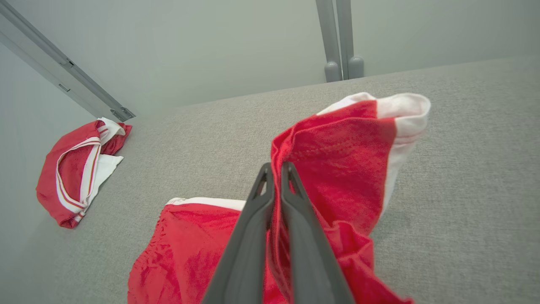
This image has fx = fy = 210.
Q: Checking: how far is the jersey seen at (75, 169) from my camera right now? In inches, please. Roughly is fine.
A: 16
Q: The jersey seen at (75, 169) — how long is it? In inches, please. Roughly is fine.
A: 8
